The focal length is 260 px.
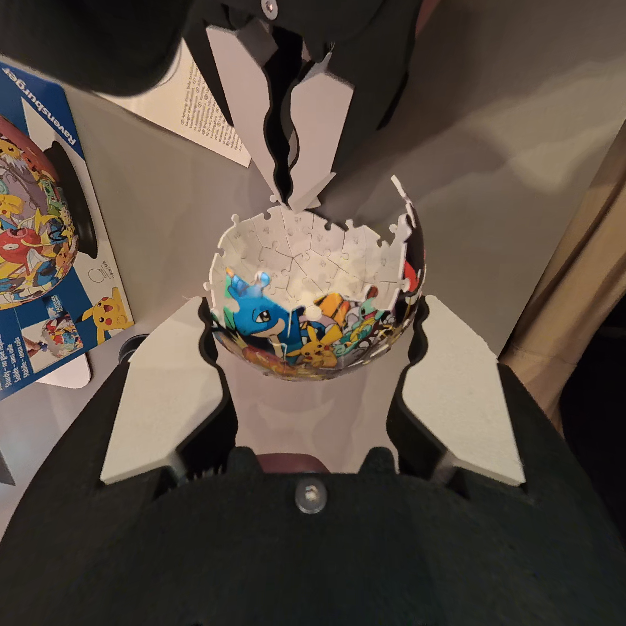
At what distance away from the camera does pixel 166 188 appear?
8.25 inches

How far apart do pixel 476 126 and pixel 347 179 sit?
86mm

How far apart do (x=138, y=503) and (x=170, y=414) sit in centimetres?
2.0

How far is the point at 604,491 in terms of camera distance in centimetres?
21.1

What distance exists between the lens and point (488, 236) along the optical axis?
194mm

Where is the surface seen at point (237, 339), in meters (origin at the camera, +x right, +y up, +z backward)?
(-0.030, -0.011, -0.104)

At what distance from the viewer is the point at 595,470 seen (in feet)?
0.715

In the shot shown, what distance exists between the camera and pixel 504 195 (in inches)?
7.18

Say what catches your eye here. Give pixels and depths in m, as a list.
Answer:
- half-built puzzle ball (304,325): 0.094 m
- blue puzzle packaging card (51,237): 0.185 m
- grey table (152,203): 0.215 m

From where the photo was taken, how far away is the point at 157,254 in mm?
231

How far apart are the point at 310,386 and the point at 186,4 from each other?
0.843 ft

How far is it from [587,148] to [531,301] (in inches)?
4.80

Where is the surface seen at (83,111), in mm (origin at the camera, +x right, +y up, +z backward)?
(-170, 149, -195)

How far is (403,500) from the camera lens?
0.158 ft

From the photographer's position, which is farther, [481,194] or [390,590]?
[481,194]

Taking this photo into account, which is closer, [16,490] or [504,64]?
[504,64]

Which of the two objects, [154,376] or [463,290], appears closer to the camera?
[154,376]

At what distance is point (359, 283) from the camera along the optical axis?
19.7 centimetres
